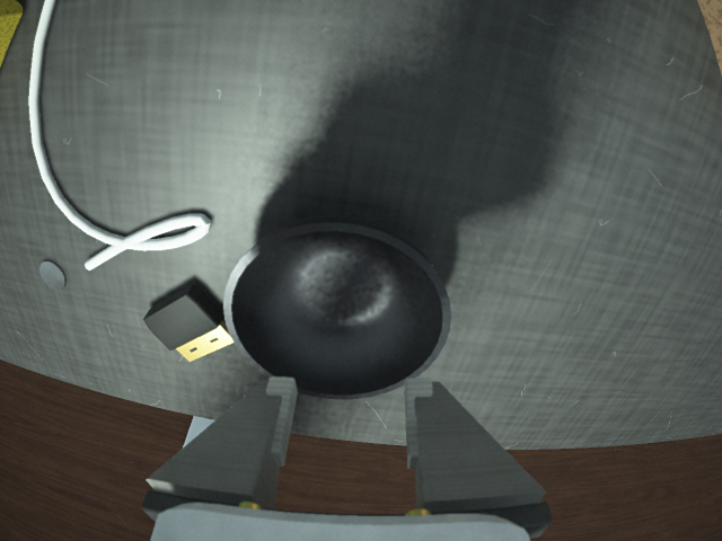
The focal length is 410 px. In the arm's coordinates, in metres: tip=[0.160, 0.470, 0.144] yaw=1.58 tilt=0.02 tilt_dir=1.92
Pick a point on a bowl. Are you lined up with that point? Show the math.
Bowl: pixel (337, 308)
Where the gripper would land: (355, 282)
Error right in the image ≈ -0.007 m
Error up in the image ≈ -0.014 m
Image right, in the arm's axes = (cos(yaw), sin(yaw)) = (cos(1.58), sin(1.58)) = (-0.009, 1.000)
Image up, in the arm's axes = (-sin(yaw), cos(yaw)) = (-1.000, -0.009)
Move = error right × image right + error up × image up = -0.007 × (-0.009, 1.000) + (-0.014) × (-1.000, -0.009) = (0.014, -0.007) m
Target = tip + move = (0.160, 0.470) + (0.014, -0.007) = (0.174, 0.463) m
Length of the move = √(0.014² + (-0.007)²) = 0.016 m
Lined up (within 0.02 m)? 0.016 < 0.02, so yes
